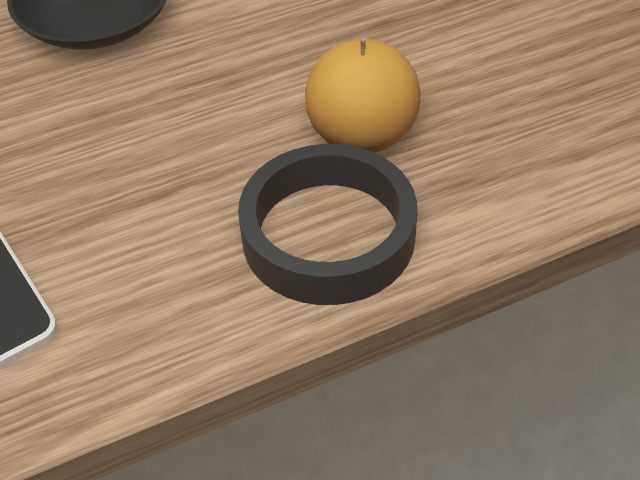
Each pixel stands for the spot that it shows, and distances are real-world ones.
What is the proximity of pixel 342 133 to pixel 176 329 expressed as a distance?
0.466 feet

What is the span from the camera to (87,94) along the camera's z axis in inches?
23.55

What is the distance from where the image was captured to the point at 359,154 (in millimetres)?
522

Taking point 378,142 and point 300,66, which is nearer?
point 378,142

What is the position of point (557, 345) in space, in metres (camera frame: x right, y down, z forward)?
(0.387, 0.172, 1.536)

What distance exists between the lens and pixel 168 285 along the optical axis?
49.7 centimetres

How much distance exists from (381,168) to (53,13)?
0.279 meters

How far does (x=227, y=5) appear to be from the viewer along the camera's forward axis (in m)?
0.655

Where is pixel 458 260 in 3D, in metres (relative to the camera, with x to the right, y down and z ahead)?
(0.074, 0.011, 0.502)

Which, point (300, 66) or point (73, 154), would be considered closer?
point (73, 154)

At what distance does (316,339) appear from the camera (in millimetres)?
472

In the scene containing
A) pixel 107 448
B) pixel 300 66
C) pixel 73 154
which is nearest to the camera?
pixel 107 448

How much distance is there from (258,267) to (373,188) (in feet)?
0.279

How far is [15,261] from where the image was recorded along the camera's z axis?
500mm

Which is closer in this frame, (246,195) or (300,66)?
(246,195)

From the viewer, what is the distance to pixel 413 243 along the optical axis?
0.498 m

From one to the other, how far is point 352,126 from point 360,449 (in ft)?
3.229

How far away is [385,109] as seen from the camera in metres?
0.514

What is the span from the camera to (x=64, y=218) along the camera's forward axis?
530 mm

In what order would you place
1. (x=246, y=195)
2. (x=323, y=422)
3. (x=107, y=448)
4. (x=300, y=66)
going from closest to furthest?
(x=107, y=448), (x=246, y=195), (x=300, y=66), (x=323, y=422)

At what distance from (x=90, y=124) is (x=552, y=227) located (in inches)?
11.16

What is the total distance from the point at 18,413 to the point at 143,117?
8.27 inches

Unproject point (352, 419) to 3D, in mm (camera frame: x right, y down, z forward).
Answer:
(50, 278, 1458)
